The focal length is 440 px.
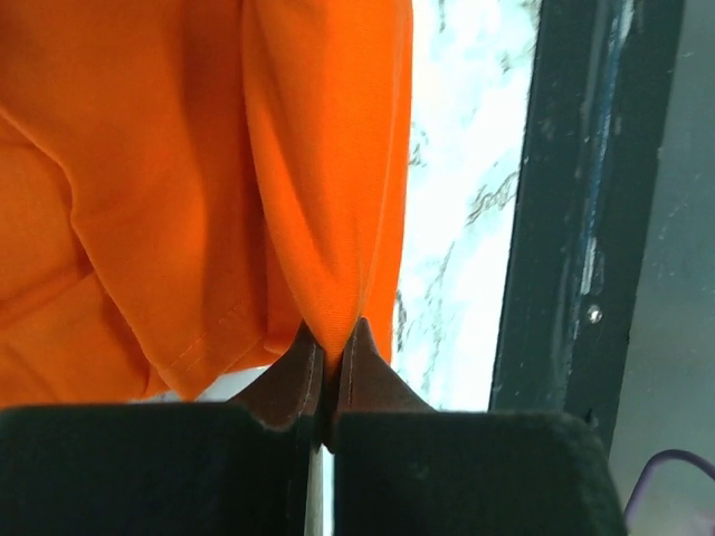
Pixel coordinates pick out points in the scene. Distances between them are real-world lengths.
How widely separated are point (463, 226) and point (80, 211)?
0.164 metres

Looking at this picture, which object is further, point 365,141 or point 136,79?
point 136,79

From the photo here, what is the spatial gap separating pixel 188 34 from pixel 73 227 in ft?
0.245

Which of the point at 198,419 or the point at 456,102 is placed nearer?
the point at 198,419

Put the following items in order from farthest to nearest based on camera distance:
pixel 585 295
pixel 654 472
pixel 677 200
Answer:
pixel 654 472
pixel 677 200
pixel 585 295

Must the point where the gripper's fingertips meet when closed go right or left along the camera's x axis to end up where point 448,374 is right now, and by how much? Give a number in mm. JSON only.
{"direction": "right", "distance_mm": 53}

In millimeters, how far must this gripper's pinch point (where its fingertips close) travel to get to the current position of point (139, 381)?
77

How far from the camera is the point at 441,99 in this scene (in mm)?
204

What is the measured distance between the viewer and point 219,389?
17.4cm

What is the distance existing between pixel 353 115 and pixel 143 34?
0.080 meters

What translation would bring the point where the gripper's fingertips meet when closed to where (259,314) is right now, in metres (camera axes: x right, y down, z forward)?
(-0.031, -0.003, 0.015)

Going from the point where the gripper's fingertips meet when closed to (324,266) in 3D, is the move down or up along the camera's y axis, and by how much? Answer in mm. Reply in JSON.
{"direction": "up", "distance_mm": 21}

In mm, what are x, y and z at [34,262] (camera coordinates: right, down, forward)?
(-105, -3, 139)

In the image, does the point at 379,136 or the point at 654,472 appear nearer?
the point at 379,136

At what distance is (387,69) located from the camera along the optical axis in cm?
12.1

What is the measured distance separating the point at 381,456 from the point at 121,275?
0.142 m

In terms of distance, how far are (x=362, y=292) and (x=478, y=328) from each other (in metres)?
0.138

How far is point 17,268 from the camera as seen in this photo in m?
0.137

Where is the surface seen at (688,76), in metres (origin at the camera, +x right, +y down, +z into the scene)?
(0.221, -0.133, 0.291)

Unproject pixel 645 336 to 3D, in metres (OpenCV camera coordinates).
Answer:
(0.209, 0.047, 0.318)

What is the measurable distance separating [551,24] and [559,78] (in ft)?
0.092

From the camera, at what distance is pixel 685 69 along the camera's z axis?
0.945 ft

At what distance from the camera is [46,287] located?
5.57 inches

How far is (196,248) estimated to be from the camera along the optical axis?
0.511 feet

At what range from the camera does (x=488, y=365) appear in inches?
9.72

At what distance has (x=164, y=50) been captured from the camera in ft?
0.472

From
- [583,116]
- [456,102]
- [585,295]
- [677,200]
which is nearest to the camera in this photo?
[456,102]
